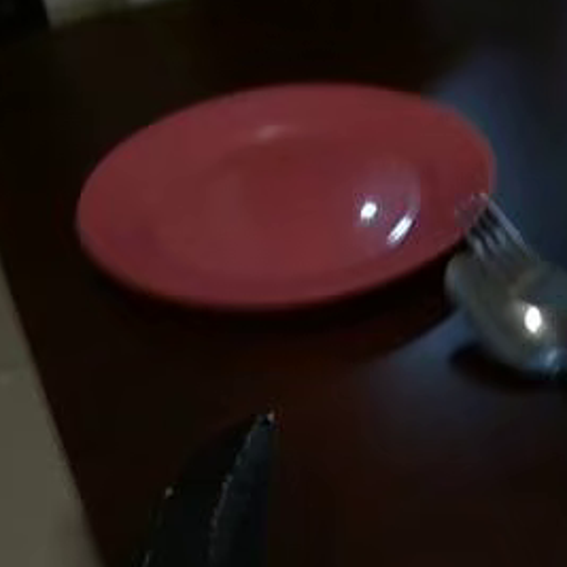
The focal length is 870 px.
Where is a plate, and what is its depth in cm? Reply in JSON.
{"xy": [285, 196], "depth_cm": 45.9}
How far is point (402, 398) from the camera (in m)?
0.339
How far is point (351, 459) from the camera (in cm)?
31.6
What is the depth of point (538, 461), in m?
0.308
